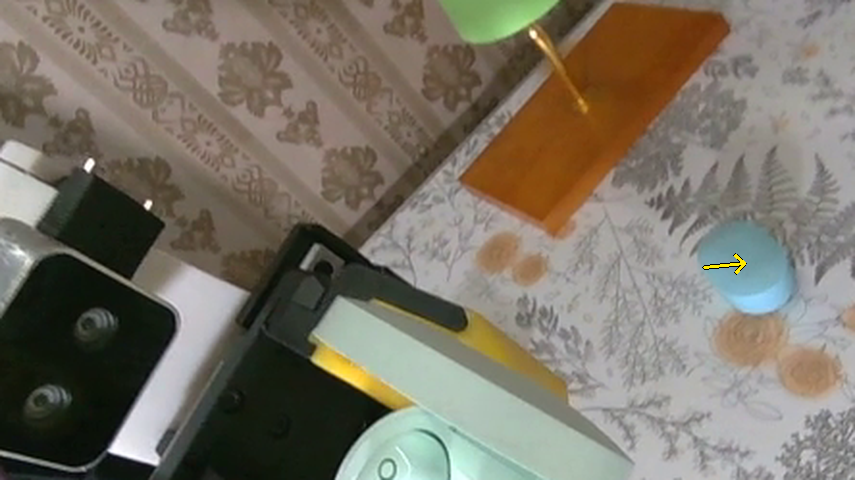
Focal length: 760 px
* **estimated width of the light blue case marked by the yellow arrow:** 6 cm
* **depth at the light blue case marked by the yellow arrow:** 42 cm
